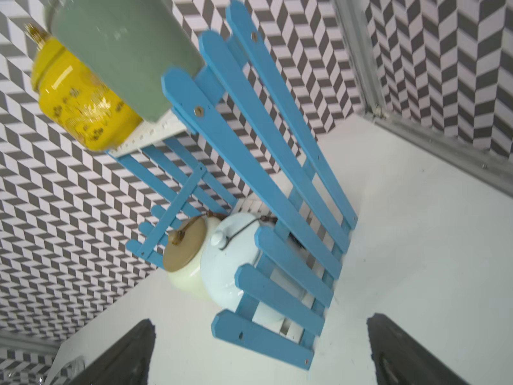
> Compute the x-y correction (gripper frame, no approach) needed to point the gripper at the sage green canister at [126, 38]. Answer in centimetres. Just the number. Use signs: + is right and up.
(-9.0, 11.6)
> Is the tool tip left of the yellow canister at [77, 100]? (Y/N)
N.
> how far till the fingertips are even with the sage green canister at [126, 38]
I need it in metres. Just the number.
0.118
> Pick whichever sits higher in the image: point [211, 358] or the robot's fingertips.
The robot's fingertips.
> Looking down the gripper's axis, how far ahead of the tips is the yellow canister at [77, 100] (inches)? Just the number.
6.7
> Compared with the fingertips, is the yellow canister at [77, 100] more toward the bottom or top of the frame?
Top.
